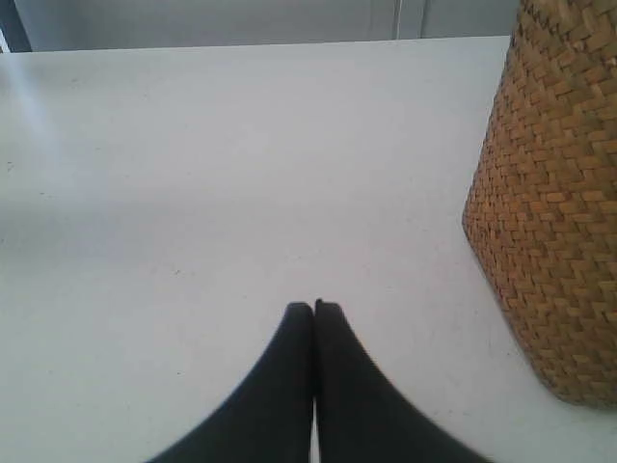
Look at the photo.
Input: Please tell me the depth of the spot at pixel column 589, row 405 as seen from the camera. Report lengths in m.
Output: 0.25 metres
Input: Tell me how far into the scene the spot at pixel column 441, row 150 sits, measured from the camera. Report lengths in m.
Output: 0.46 metres
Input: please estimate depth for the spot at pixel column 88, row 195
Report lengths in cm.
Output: 41 centimetres
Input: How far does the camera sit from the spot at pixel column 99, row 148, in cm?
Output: 47 centimetres
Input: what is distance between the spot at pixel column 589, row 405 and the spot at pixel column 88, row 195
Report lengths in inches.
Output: 15 inches
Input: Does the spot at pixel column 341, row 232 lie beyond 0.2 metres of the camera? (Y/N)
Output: Y
